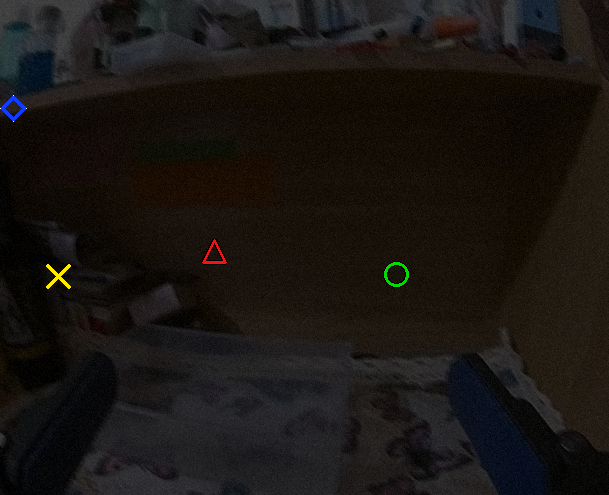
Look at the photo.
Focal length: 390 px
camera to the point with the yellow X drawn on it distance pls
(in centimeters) The camera is 43.4 cm from the point with the yellow X drawn on it.
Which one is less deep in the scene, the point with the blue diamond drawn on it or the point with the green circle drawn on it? The point with the blue diamond drawn on it, it seems.
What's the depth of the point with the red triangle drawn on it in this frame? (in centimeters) It's roughly 53.1 cm from the lens.
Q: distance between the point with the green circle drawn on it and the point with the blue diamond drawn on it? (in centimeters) About 49.4 cm.
